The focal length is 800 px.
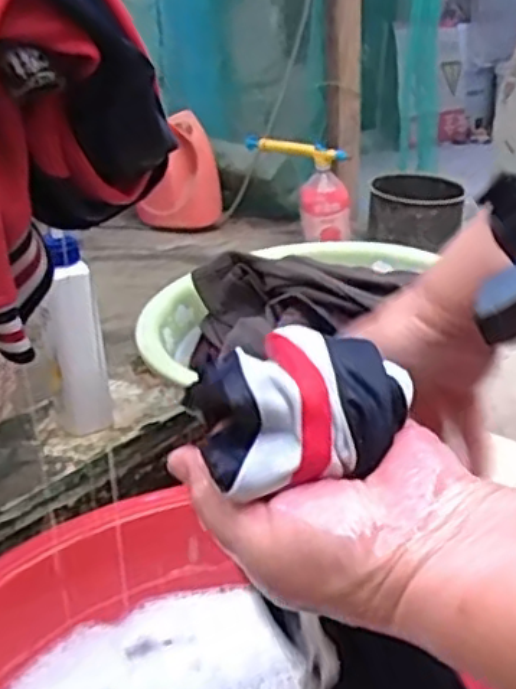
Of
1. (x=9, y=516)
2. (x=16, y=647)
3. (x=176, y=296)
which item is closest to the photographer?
(x=16, y=647)

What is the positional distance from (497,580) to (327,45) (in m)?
1.67

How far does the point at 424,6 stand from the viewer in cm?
252.9

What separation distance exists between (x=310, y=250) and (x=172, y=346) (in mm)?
210

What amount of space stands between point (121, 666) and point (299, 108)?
4.609ft

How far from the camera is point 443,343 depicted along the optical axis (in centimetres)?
39.6

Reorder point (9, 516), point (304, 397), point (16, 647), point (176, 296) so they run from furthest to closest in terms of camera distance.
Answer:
point (176, 296), point (9, 516), point (16, 647), point (304, 397)

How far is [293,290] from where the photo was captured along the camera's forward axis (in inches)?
31.05

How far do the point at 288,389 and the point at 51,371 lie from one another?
0.58 meters

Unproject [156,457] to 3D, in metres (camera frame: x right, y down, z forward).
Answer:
(-0.098, 0.113, 0.853)

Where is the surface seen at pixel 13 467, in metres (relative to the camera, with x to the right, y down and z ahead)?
(-0.226, 0.115, 0.826)

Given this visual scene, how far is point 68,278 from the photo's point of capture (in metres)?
0.80

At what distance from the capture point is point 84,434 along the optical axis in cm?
87.6

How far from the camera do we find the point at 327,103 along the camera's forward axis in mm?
1758

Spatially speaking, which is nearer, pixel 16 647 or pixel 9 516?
pixel 16 647

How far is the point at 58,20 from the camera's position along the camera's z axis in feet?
1.25

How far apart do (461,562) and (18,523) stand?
587 millimetres

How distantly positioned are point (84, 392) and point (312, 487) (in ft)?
2.02

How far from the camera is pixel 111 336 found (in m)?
1.27

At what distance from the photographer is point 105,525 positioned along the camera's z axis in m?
0.69

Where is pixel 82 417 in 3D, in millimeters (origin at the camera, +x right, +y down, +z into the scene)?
(-175, 73, 883)

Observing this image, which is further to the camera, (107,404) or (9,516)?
(107,404)
